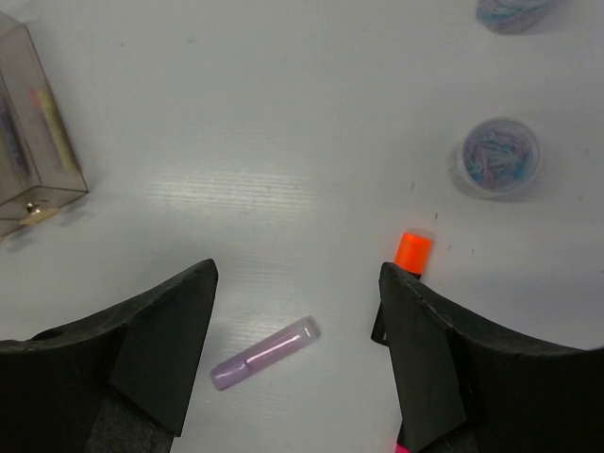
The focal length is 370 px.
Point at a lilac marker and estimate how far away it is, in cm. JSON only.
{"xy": [303, 332], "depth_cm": 36.4}
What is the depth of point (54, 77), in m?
0.424
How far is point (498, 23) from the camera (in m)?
0.319
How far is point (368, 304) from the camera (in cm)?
35.3
